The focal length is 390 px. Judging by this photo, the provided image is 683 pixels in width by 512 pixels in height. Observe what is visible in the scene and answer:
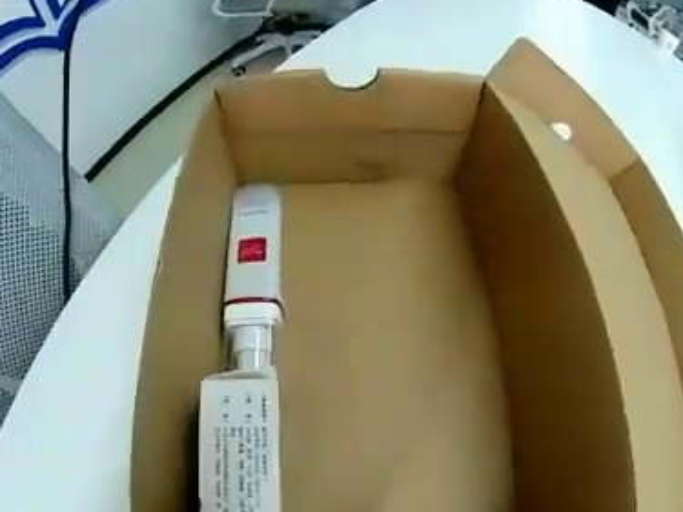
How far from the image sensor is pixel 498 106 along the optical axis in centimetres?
18.9

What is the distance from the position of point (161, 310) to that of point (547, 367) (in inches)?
6.18

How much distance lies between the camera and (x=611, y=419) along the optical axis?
0.10 metres

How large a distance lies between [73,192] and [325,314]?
0.20 meters

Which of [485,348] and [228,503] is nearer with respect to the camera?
[228,503]

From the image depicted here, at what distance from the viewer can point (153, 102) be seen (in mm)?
1553

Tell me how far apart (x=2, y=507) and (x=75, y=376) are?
4.22 inches

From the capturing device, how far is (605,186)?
24.7cm

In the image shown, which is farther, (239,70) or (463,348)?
(239,70)

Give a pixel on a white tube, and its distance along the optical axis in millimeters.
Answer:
[248,268], 189 millimeters

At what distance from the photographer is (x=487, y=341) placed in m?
0.20

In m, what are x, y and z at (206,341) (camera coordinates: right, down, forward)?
(-0.058, 0.035, 0.155)

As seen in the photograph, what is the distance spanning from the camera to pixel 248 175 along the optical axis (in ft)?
0.80

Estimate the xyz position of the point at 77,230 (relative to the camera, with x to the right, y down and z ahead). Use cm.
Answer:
(-18.8, -3.0, 23.4)

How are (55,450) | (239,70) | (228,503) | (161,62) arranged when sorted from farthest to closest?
(239,70) → (161,62) → (55,450) → (228,503)

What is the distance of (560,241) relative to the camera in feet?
0.47

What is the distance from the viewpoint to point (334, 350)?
192mm

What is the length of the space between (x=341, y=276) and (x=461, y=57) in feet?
1.15

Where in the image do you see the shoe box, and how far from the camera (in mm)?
(565,432), 126 mm
